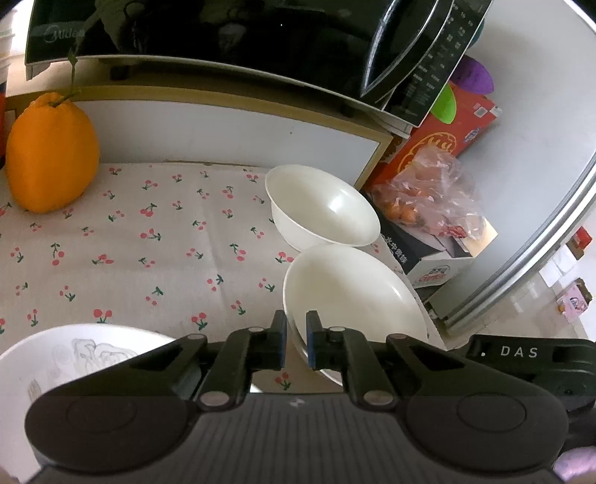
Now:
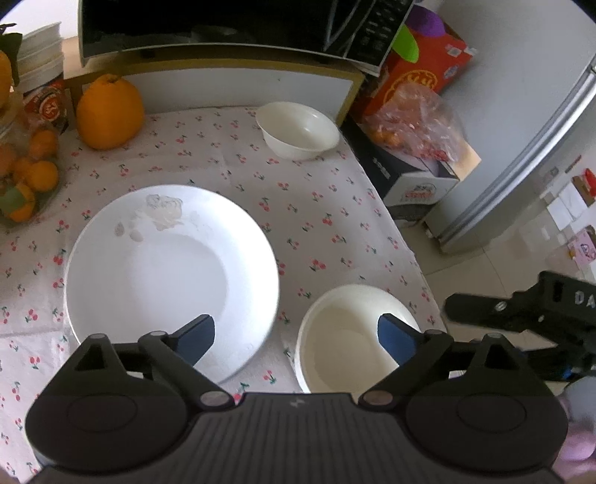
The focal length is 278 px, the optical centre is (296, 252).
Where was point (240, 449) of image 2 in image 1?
on the gripper
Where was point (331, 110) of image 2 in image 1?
[350, 181]
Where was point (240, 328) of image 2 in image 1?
out of view
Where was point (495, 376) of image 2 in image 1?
on the gripper
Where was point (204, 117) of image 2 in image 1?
[185, 176]
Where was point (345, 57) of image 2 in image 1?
[383, 109]
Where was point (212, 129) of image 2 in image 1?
[195, 197]
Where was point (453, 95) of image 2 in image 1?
[468, 161]
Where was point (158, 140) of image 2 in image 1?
[114, 208]
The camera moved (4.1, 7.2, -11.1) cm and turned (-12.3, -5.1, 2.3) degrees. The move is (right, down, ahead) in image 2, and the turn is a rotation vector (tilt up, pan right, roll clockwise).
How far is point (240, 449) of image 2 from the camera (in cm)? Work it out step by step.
Match in image 1: it moves with the camera, so can't triangulate
Depth ≈ 4.2 cm
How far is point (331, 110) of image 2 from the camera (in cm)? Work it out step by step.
Match in image 1: (350, 181)
Lens distortion: too large to triangulate
Depth ≈ 48.4 cm
